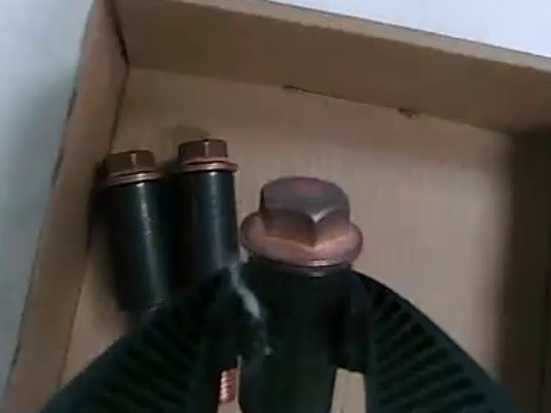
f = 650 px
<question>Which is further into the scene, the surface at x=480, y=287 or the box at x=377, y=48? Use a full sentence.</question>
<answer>Of the surface at x=480, y=287 and the box at x=377, y=48, the more distant from the viewpoint is the surface at x=480, y=287.</answer>
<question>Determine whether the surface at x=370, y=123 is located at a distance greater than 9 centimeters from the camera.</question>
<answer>Yes.</answer>
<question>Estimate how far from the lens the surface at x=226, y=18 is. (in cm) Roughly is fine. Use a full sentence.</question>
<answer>From the lens, the surface at x=226, y=18 is about 18 centimeters away.</answer>
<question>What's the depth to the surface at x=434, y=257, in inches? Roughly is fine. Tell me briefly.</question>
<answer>The depth of the surface at x=434, y=257 is 9 inches.</answer>
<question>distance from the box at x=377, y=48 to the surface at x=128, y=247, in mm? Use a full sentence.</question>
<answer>The real-world distance between the box at x=377, y=48 and the surface at x=128, y=247 is approximately 91 millimeters.</answer>
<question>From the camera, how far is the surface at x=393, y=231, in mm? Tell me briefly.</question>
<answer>The surface at x=393, y=231 is at a depth of 218 millimeters.</answer>
